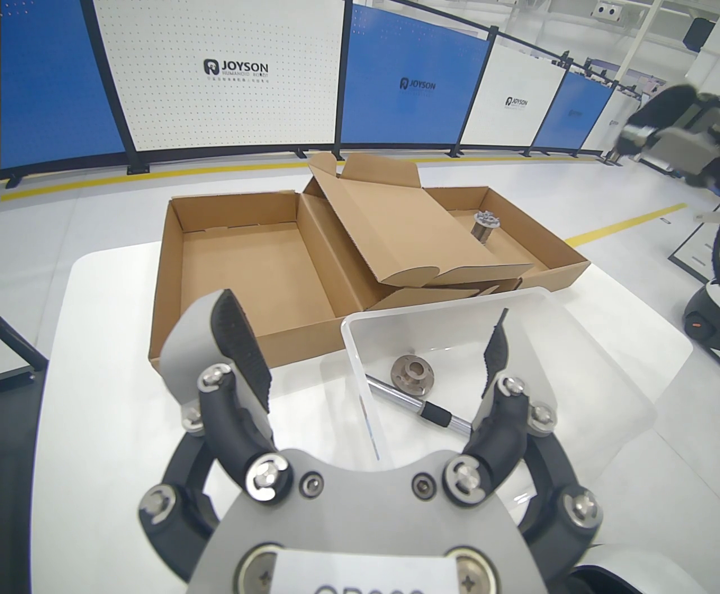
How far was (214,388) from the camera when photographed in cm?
8.1

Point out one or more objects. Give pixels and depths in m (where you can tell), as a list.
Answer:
- long metal rod [418, 408]: 0.324 m
- clear plastic tray [459, 330]
- flange [412, 372]: 0.344 m

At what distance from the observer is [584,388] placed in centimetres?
32.6

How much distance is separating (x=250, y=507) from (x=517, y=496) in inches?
12.23

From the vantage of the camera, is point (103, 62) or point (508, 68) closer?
point (103, 62)

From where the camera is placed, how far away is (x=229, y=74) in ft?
4.847

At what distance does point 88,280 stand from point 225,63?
1686mm

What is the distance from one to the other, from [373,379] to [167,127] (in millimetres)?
2043

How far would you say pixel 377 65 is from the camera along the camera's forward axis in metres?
1.769

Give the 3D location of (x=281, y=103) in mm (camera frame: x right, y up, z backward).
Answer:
(-481, 1277, -1700)

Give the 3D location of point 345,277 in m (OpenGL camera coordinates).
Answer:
(-0.013, 0.031, -0.378)

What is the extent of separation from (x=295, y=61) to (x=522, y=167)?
8.646 feet

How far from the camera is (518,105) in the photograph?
252.7 cm

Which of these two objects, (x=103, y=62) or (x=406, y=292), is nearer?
(x=406, y=292)

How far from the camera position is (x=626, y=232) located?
2304 mm

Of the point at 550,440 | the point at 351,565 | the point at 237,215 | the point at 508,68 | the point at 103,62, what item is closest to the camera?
the point at 351,565

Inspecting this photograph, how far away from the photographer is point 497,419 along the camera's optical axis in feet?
0.246

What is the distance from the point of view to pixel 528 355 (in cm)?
9.1
